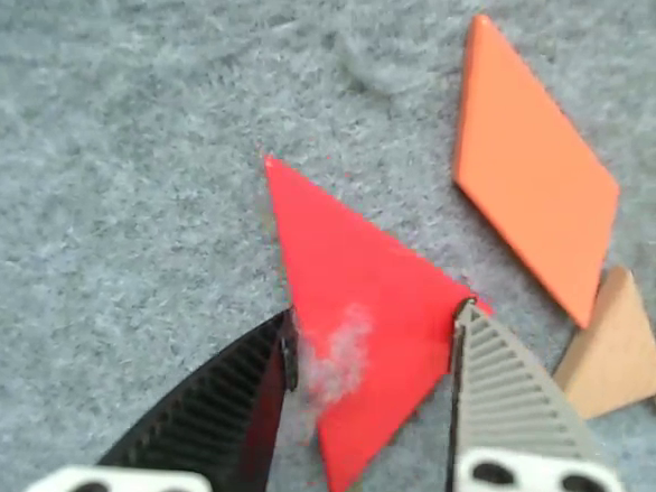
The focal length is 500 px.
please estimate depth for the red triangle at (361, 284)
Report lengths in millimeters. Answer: 121 mm.
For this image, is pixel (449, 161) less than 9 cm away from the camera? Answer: Nope.
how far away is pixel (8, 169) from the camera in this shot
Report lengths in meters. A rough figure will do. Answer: 0.12 m.
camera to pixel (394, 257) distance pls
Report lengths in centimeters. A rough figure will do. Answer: 12 cm.
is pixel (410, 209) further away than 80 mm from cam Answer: Yep.
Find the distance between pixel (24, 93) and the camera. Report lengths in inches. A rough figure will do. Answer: 5 in.
